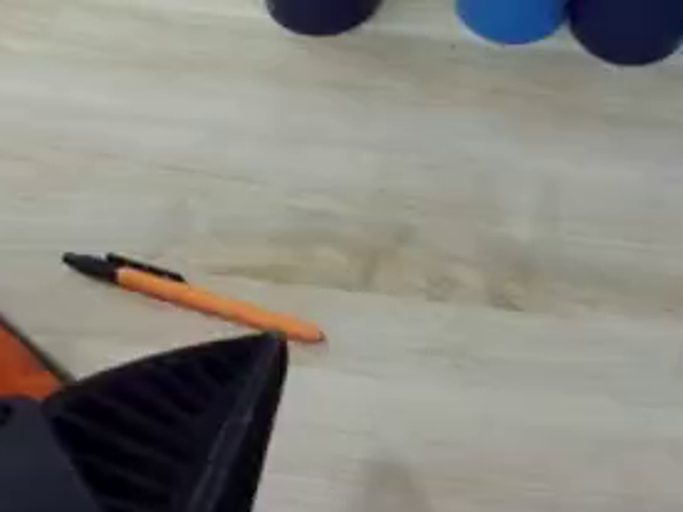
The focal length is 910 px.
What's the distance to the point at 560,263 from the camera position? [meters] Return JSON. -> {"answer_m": 0.485}
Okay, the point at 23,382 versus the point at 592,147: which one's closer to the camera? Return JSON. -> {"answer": "point at 23,382"}
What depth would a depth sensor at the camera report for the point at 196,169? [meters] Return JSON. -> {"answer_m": 0.538}
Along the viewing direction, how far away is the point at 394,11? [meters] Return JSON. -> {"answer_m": 0.584}
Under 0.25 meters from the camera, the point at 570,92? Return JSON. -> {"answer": false}
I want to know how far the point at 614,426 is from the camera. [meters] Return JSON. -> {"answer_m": 0.438}
